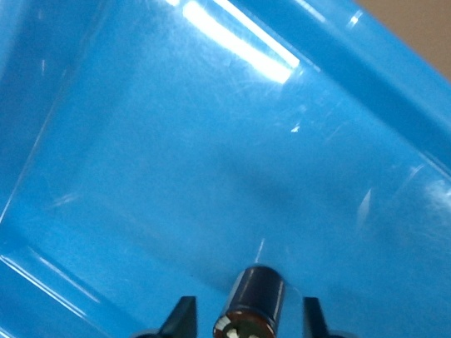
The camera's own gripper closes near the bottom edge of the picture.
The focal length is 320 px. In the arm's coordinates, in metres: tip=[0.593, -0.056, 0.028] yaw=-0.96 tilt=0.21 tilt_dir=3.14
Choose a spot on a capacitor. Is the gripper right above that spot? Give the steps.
Capacitor: at (252, 314)
Spot straight below the gripper: (248, 325)
Error right in the image ≈ 0.004 m
Error up in the image ≈ 0.013 m
Image right, in the arm's axes = (cos(yaw), sin(yaw)) = (cos(-0.96), sin(-0.96)) = (0.574, -0.819)
Image up, in the arm's axes = (-sin(yaw), cos(yaw)) = (0.819, 0.574)
Move = error right · image right + error up · image up = 0.004 · (0.574, -0.819) + 0.013 · (0.819, 0.574) = (0.013, 0.004) m
Goal = tip + move = (0.593, -0.056) + (0.013, 0.004) = (0.606, -0.052) m
Length of the move = √(0.013² + 0.004²) = 0.014 m
Lined up (within 0.02 m)? 0.014 < 0.02, so yes
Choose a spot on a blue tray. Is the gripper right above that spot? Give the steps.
Blue tray: at (250, 166)
Spot straight below the gripper: (248, 325)
Error right in the image ≈ -0.003 m
Error up in the image ≈ 0.076 m
Image right, in the arm's axes = (cos(yaw), sin(yaw)) = (cos(-0.96), sin(-0.96)) = (0.574, -0.819)
Image up, in the arm's axes = (-sin(yaw), cos(yaw)) = (0.819, 0.574)
Move = error right · image right + error up · image up = -0.003 · (0.574, -0.819) + 0.076 · (0.819, 0.574) = (0.061, 0.046) m
Goal = tip + move = (0.593, -0.056) + (0.061, 0.046) = (0.654, -0.010) m
Length of the move = √(0.061² + 0.046²) = 0.076 m
Lined up (within 0.02 m)? 0.076 ≥ 0.02, so no
